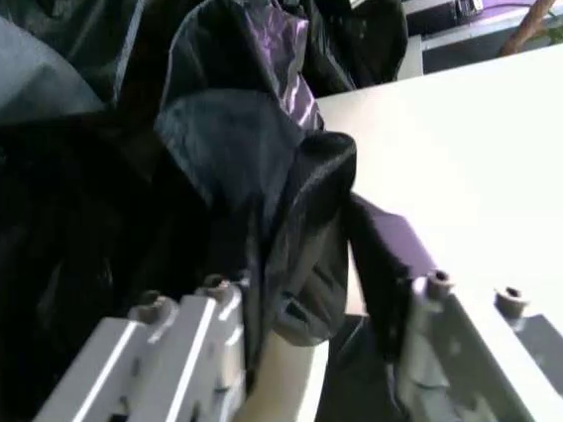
depth at the spot at x=543, y=198 ... 45 centimetres
the spot at x=338, y=400 or the spot at x=439, y=43 in front ... the spot at x=338, y=400
closest to lens, the spot at x=528, y=107 or the spot at x=528, y=205 ... the spot at x=528, y=205
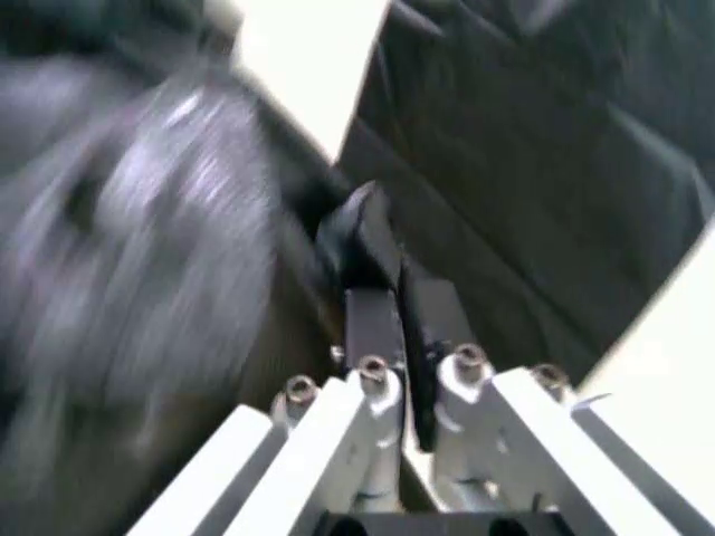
depth at the spot at x=527, y=120 ... 29 centimetres
closest to lens, the spot at x=398, y=280 or the spot at x=570, y=73 ... the spot at x=398, y=280
